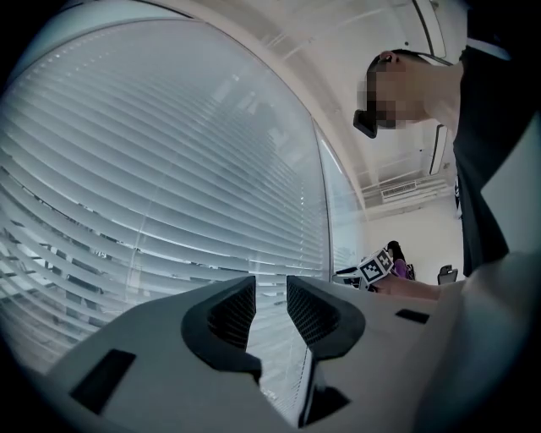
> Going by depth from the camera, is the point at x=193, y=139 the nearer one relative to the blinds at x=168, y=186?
no
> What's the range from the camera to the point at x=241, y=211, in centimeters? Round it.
roughly 23 cm
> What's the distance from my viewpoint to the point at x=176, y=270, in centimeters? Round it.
roughly 14 cm
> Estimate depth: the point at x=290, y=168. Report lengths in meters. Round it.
roughly 0.40 m
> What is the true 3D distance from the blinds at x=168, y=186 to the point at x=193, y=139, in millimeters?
roughly 100 mm
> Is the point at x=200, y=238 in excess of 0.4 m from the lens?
no
